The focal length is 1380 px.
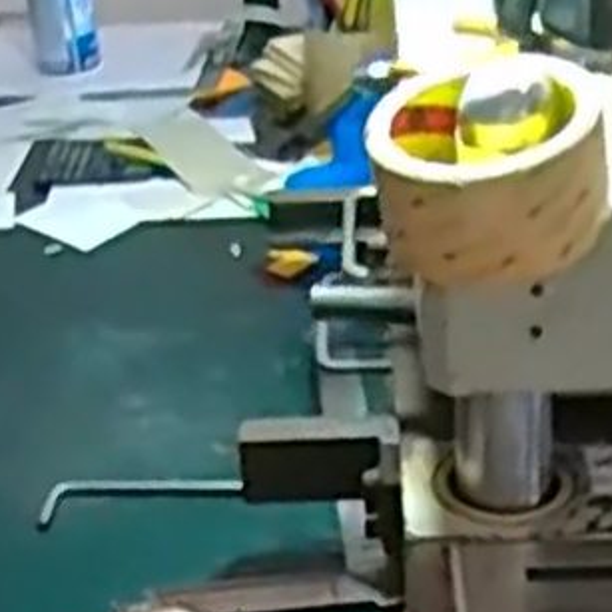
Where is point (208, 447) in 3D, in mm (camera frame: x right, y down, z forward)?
(-58, 84, 818)

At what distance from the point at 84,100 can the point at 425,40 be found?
1.612 ft

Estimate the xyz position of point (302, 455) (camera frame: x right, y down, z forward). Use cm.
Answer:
(-0.2, 7.4, 68.6)

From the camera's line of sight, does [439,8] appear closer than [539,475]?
No

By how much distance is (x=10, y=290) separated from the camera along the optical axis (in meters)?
0.996

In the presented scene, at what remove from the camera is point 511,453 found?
631 millimetres

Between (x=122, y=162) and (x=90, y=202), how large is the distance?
61 mm

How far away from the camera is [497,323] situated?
22.52 inches

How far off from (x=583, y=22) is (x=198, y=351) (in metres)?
0.324

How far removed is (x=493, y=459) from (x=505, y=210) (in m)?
0.153

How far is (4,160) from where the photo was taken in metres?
1.180

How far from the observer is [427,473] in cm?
66.5

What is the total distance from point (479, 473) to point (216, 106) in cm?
72.6

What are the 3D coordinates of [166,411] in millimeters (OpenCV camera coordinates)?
(-85, 65, 841)

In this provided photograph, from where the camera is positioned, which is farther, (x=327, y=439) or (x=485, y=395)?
(x=327, y=439)

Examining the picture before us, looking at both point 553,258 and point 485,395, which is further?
point 485,395

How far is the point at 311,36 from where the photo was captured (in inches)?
48.03

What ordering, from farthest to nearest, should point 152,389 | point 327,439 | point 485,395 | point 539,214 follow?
point 152,389, point 327,439, point 485,395, point 539,214

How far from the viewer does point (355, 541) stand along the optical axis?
718 mm

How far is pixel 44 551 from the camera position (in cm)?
74.3

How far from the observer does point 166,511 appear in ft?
2.494

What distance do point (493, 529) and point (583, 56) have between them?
263mm

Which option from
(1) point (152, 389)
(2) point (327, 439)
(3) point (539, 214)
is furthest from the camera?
(1) point (152, 389)
